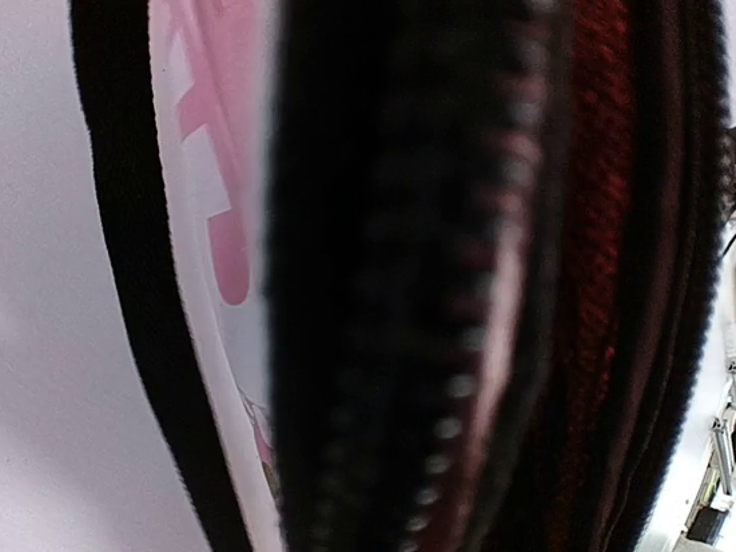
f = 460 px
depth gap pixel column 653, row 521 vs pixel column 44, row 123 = 36 centimeters
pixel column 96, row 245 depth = 18 centimeters
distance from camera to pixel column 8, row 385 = 15 centimeters
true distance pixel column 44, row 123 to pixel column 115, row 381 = 12 centimeters
